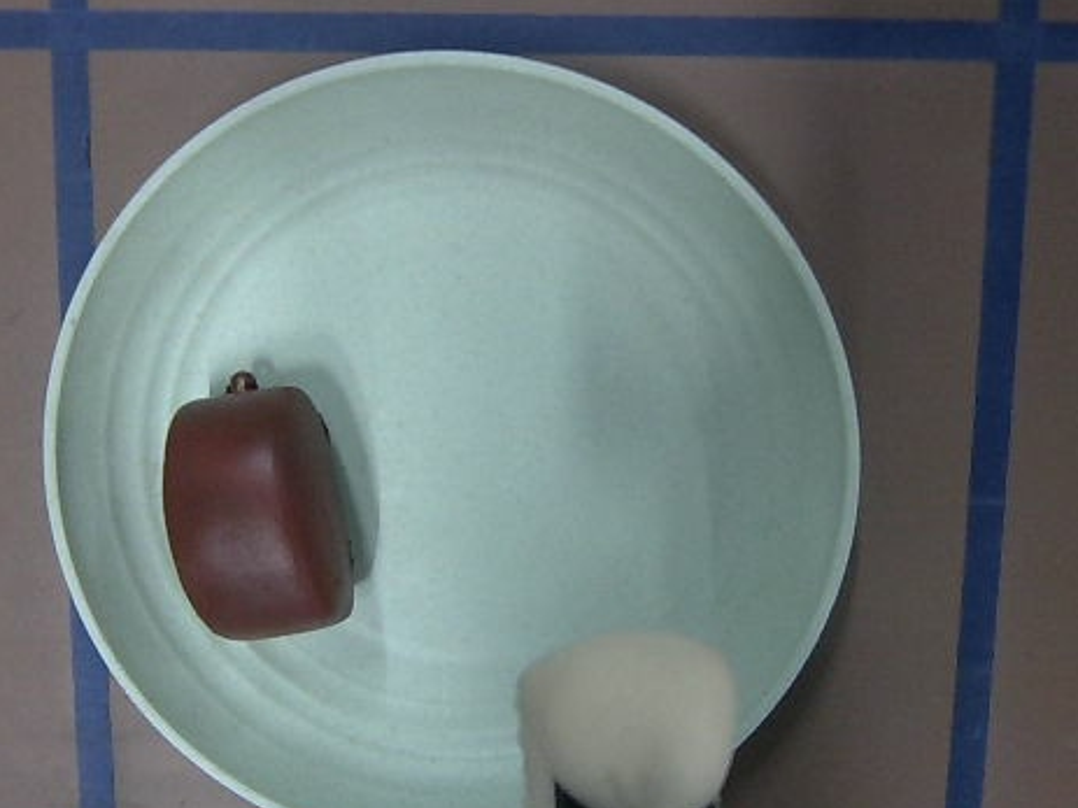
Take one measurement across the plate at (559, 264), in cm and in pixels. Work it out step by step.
True span ≈ 19.6 cm
Opposite edges: (88, 626), (805, 264)
Span in the image = √((805 - 88)² + (626 - 264)²) = 803 px
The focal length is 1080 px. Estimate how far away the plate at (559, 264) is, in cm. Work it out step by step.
Distance = focal length × true span / span in the image = 1080 × 19.6 / 803 = 26.4 cm
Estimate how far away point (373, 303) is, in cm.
27.8
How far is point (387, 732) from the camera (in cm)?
29.0
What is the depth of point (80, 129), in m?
0.28
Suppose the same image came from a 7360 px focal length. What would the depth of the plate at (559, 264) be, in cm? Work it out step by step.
Distance = focal length × true span / span in the image = 7360 × 19.6 / 803 = 179.6 cm
